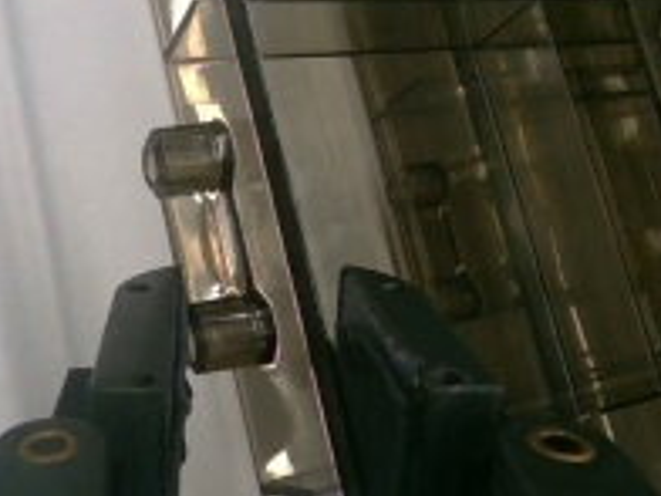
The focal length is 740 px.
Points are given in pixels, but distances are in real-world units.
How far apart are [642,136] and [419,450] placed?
76mm

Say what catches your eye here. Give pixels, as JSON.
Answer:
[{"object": "bar handle", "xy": [200, 237]}]

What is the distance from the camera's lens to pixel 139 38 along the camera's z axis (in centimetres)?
16.4

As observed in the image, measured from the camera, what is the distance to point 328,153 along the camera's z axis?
0.587ft

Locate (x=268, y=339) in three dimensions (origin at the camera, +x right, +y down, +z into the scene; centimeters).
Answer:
(-0.8, 1.1, 9.1)

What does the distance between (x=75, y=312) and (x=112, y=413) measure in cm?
8.1

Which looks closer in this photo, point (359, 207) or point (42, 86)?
point (42, 86)

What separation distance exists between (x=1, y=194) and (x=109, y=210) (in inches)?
0.89

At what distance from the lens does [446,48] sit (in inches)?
6.27

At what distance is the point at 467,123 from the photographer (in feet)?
0.514

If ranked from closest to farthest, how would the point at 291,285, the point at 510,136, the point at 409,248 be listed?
the point at 291,285 → the point at 510,136 → the point at 409,248

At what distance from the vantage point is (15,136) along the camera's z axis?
146 millimetres

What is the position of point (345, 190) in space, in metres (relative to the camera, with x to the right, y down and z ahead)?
(0.003, -0.013, 0.178)

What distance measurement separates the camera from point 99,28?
16.1 centimetres

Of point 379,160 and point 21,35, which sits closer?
point 21,35

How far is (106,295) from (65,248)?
0.013 meters

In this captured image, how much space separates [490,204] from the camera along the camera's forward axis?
0.502 ft

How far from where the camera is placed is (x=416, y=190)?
6.57 inches
